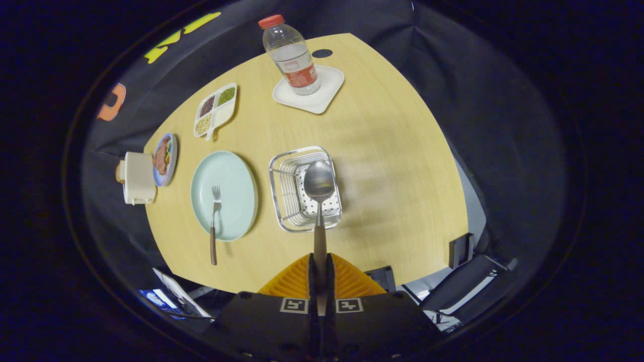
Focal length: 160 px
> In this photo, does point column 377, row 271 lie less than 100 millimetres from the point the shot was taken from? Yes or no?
No.
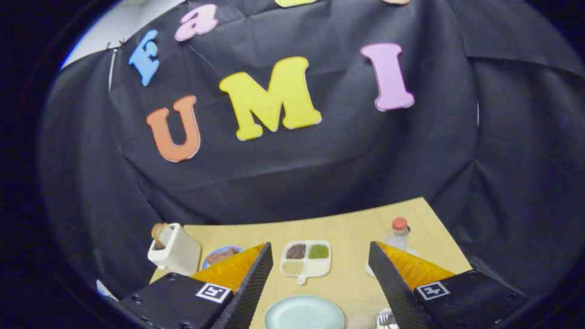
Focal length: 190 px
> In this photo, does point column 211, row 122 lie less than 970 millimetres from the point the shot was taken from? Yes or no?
Yes.
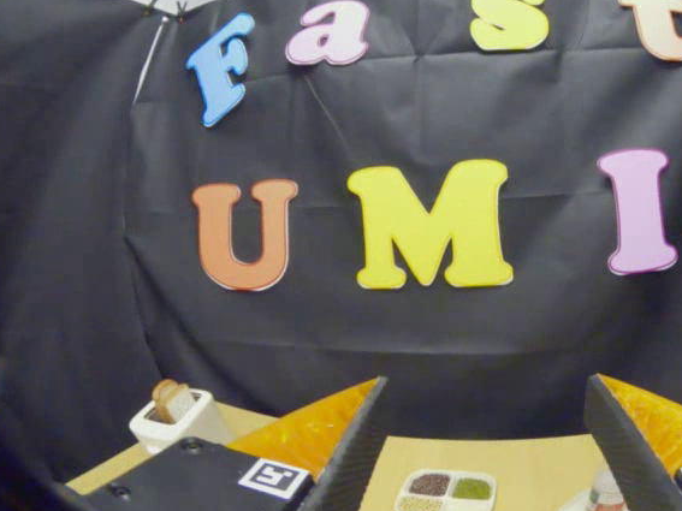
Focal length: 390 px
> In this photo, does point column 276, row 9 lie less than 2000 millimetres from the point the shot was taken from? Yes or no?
Yes.
